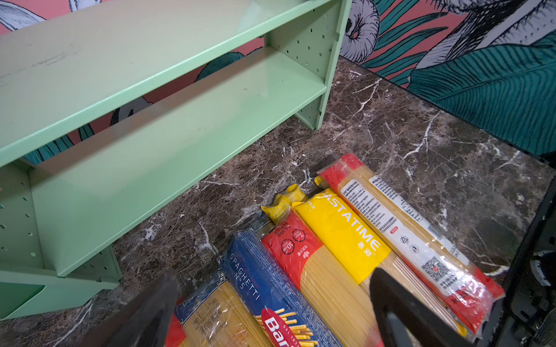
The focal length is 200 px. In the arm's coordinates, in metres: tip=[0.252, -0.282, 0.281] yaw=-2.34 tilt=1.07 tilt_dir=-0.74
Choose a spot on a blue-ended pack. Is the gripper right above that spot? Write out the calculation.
Blue-ended pack: at (286, 316)
Where the gripper would land: (278, 299)
Offset right in the image ≈ 0.010 m
Offset up in the image ≈ -0.017 m
Image right, in the arm's axes = (cos(yaw), sin(yaw)) = (cos(-2.34), sin(-2.34)) = (-0.696, -0.718)
Image up, in the arm's axes = (-sin(yaw), cos(yaw)) = (0.718, -0.696)
Move = offset right × image right + offset up × image up = 0.010 × (-0.696, -0.718) + (-0.017) × (0.718, -0.696) = (-0.019, 0.005) m
Goal = tip + move = (0.252, -0.282) + (-0.019, 0.005) = (0.233, -0.277) m
Length of the move = √((-0.019)² + 0.005²) = 0.01965 m
Lined up (within 0.02 m)? 0.01965 < 0.02, so yes
